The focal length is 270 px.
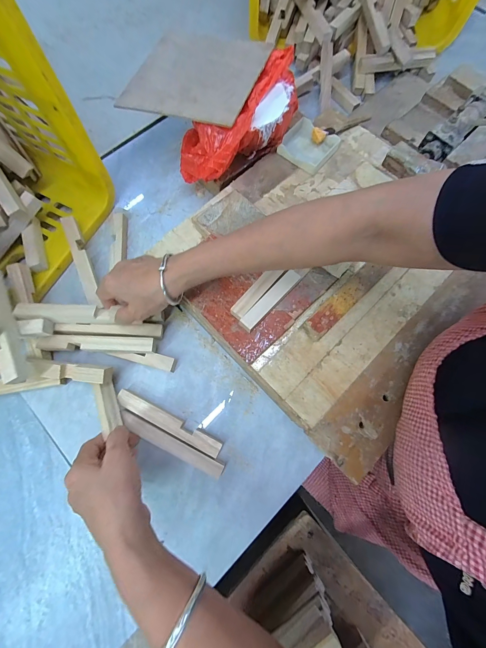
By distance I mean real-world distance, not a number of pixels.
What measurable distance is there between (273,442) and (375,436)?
130 millimetres

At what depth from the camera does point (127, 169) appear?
1.560 ft

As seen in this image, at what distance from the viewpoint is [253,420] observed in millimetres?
362

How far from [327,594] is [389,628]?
11.9 cm

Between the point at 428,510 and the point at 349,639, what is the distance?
46.4cm

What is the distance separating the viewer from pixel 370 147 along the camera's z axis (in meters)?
0.437

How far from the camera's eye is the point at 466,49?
554 millimetres

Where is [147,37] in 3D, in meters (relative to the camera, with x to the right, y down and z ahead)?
(-0.207, -0.622, 0.579)

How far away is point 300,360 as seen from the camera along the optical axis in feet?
1.124

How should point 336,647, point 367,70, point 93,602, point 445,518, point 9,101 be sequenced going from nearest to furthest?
1. point 445,518
2. point 336,647
3. point 93,602
4. point 9,101
5. point 367,70

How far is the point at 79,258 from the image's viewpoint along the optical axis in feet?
1.289

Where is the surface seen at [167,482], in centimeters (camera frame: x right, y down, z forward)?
(-9.6, 20.2, 34.0)

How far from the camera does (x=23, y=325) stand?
0.333 m

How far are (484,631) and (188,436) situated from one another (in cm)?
28.1

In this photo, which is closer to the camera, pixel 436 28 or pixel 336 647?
pixel 336 647

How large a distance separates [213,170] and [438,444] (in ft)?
1.293

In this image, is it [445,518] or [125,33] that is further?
[125,33]

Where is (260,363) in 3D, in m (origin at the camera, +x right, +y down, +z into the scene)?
(0.022, 0.051, 0.339)

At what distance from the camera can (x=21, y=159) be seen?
0.383 meters

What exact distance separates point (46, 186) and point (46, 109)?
0.153 metres

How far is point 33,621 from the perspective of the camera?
0.977ft

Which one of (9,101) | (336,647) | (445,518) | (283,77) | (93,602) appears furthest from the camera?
(283,77)

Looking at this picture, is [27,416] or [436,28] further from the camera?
[436,28]
